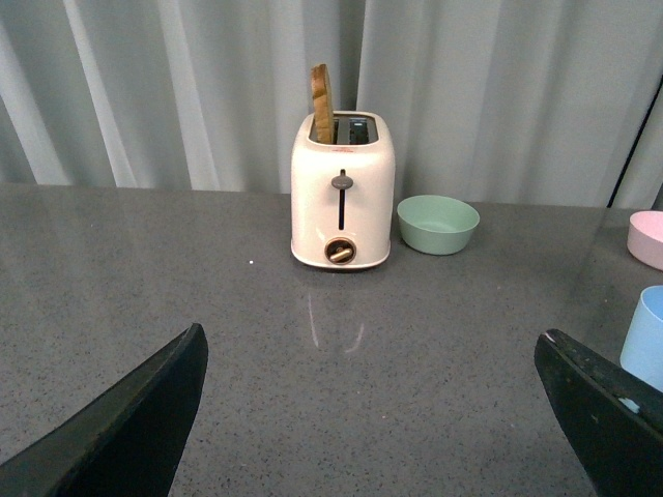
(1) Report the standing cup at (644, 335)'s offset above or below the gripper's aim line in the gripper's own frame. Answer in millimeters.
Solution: Down by 185 millimeters.
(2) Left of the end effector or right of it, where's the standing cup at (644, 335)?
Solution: Right.
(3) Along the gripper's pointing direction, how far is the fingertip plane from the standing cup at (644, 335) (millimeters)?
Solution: 212 millimeters.
